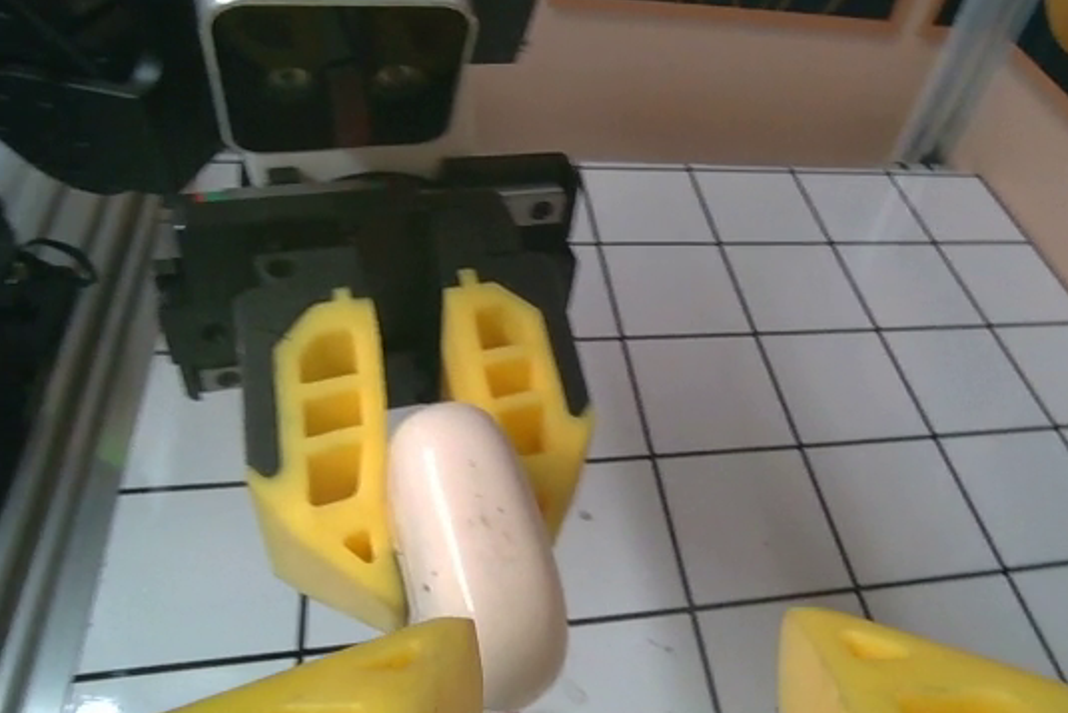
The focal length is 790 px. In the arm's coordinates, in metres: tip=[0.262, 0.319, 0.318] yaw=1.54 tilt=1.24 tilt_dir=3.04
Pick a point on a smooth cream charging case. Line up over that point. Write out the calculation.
Smooth cream charging case: pixel (472, 556)
Where the gripper would land: below the image
Offset right in the image ≈ -0.021 m
Offset up in the image ≈ 0.023 m
Image right, in the arm's axes = (cos(yaw), sin(yaw)) = (cos(1.54), sin(1.54)) = (0.031, 1.000)
Image up, in the arm's axes = (-sin(yaw), cos(yaw)) = (-1.000, 0.031)
Move = offset right · image right + offset up · image up = -0.021 · (0.031, 1.000) + 0.023 · (-1.000, 0.031) = (-0.024, -0.020) m
New position = tip + move = (0.262, 0.319) + (-0.024, -0.020) = (0.238, 0.299) m
Length of the move = √((-0.024)² + (-0.020)²) = 0.031 m
Lined up before moving (within 0.02 m)? 0.031 ≥ 0.02, so no
